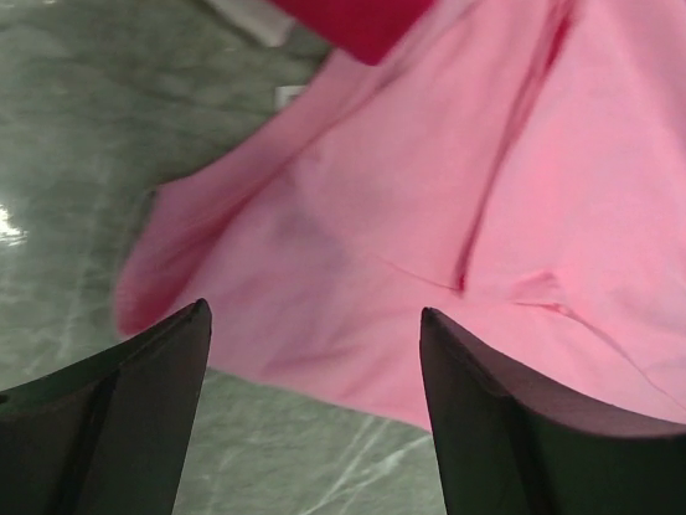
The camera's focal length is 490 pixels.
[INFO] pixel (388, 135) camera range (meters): 0.212
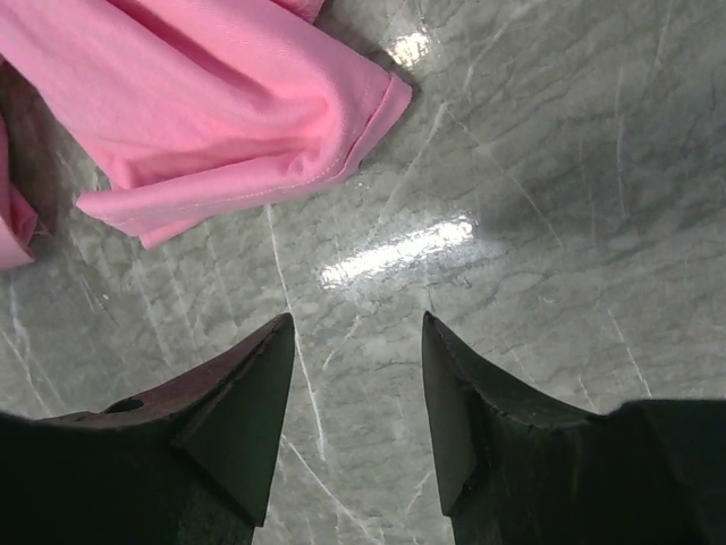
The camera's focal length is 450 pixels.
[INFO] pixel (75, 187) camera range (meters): 0.249
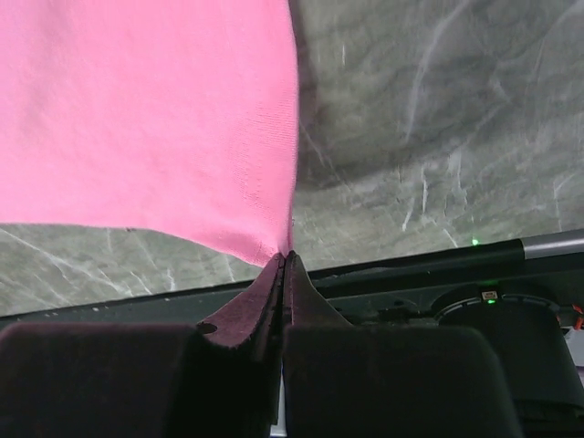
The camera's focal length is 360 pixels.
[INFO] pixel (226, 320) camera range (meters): 0.080
